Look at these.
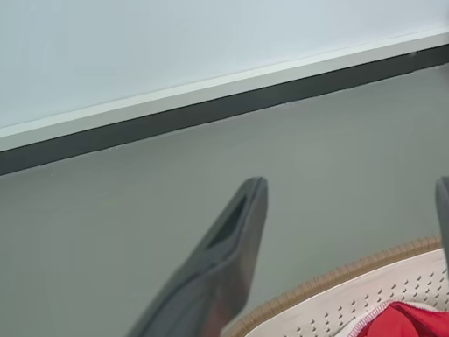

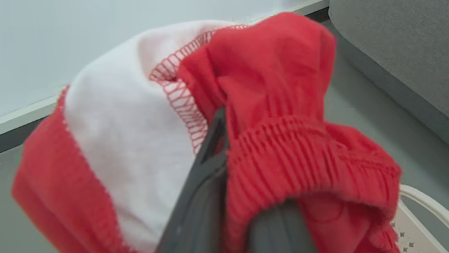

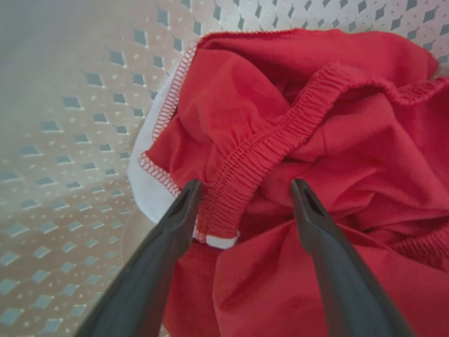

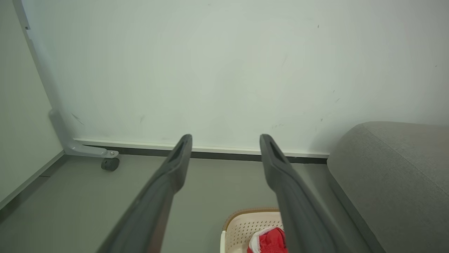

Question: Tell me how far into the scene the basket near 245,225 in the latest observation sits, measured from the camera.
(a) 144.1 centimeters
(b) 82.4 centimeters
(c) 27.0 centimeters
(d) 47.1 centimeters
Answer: (d) 47.1 centimeters

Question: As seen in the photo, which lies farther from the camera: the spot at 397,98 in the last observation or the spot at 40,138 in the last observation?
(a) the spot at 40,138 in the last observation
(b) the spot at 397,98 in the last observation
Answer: (b) the spot at 397,98 in the last observation

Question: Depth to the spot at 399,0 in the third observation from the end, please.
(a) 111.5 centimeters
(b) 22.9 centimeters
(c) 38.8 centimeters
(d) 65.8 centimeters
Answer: (c) 38.8 centimeters

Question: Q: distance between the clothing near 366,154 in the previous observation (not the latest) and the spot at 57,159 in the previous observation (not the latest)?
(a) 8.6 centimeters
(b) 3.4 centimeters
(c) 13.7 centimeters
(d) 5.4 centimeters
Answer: (c) 13.7 centimeters

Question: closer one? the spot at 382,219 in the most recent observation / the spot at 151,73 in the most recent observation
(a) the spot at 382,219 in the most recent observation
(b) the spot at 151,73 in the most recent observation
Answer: (a) the spot at 382,219 in the most recent observation

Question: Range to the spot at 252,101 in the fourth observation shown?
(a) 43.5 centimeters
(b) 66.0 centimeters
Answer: (b) 66.0 centimeters

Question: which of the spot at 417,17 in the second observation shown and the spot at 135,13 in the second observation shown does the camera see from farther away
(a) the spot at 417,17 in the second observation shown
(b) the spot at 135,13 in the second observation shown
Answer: (b) the spot at 135,13 in the second observation shown

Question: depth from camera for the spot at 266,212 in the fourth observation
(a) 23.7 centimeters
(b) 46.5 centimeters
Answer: (b) 46.5 centimeters

